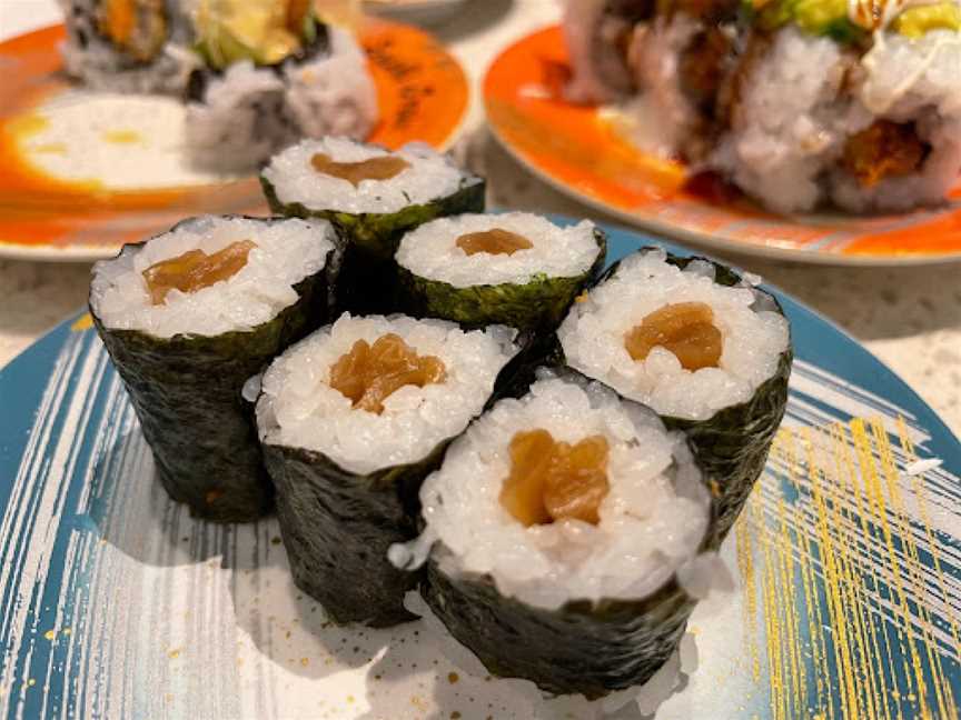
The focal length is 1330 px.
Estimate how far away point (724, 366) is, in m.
0.14
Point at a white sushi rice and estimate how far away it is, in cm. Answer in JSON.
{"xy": [570, 547], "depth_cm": 12.4}
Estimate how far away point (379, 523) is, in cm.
13.9
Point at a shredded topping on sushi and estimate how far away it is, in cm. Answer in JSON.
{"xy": [383, 371], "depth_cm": 14.0}
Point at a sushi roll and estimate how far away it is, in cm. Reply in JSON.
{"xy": [564, 538], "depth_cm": 12.4}
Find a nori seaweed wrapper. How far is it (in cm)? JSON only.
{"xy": [210, 402], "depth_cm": 15.1}
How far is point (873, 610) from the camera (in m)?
0.14
